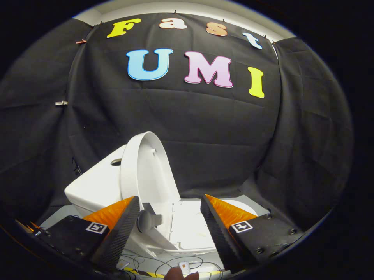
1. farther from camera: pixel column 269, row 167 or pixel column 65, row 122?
Pixel column 269, row 167.
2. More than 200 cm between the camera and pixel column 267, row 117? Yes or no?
No.
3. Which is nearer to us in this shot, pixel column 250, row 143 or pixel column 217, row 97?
Pixel column 217, row 97.
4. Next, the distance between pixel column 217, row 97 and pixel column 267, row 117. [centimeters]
51.3 cm.
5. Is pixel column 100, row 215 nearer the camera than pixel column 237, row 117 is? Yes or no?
Yes.
